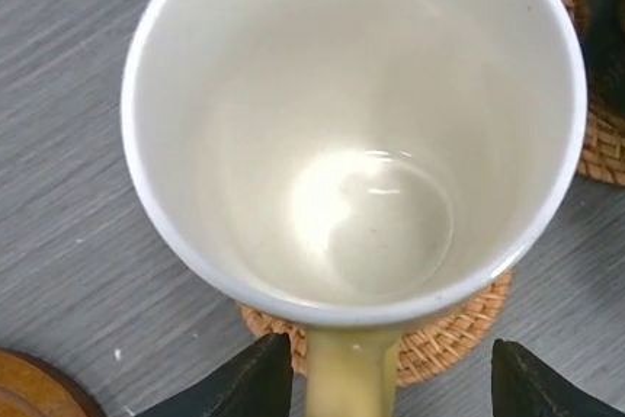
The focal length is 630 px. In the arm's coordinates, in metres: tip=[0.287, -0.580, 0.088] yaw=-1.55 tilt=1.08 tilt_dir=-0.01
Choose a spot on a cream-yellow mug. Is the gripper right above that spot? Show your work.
Cream-yellow mug: at (355, 93)
Spot straight below the gripper: (388, 355)
Offset right in the image ≈ -0.008 m
Offset up in the image ≈ 0.053 m
Image right, in the arm's axes = (cos(yaw), sin(yaw)) = (cos(-1.55), sin(-1.55)) = (0.021, -1.000)
Image up, in the arm's axes = (-sin(yaw), cos(yaw)) = (1.000, 0.021)
Move = offset right * image right + offset up * image up = -0.008 * (0.021, -1.000) + 0.053 * (1.000, 0.021) = (0.053, 0.009) m
New position = tip + move = (0.287, -0.580) + (0.053, 0.009) = (0.340, -0.571) m
Length of the move = sqrt(0.053^2 + 0.009^2) = 0.054 m
Lined up (within 0.02 m)? 0.054 >= 0.02, so no
